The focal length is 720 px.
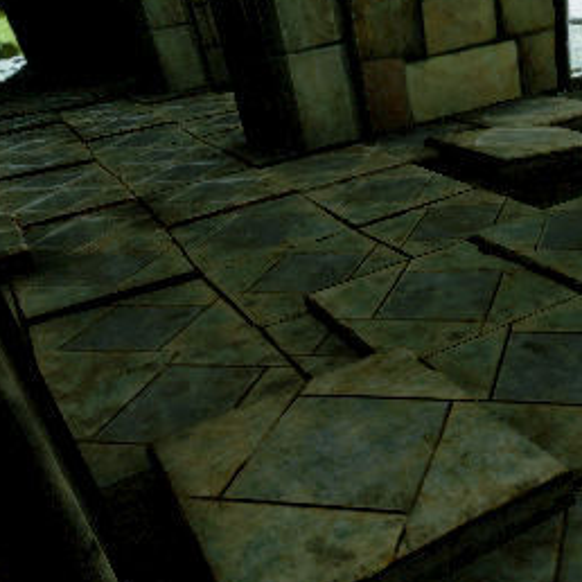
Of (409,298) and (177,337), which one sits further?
(177,337)

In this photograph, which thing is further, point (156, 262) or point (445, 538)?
point (156, 262)

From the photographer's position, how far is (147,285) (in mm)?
3647

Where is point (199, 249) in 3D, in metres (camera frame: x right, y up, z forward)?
(-0.44, 0.19, 4.05)

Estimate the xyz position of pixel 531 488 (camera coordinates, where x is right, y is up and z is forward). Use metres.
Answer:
(0.53, -0.44, 1.51)

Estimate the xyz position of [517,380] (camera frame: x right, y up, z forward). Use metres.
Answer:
(0.67, -0.27, 2.06)

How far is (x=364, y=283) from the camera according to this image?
301 cm

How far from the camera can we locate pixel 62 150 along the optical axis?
7.06 m

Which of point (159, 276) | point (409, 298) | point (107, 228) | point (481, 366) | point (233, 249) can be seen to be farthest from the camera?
point (107, 228)

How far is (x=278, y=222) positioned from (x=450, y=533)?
9.56 feet

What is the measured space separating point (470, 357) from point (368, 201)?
6.95ft

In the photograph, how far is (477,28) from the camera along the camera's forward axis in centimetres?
570

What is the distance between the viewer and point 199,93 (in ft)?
29.6

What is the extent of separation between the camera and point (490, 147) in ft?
15.5

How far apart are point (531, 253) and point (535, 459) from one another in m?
1.46

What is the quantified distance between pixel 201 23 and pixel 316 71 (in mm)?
4319

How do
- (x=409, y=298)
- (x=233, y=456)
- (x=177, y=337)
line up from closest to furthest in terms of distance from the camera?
1. (x=233, y=456)
2. (x=409, y=298)
3. (x=177, y=337)

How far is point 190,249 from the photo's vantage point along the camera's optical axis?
4076mm

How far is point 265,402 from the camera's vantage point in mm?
2087

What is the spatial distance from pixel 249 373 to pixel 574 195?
2.37 m

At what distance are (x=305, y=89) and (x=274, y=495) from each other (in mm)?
4079

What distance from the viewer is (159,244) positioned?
417cm
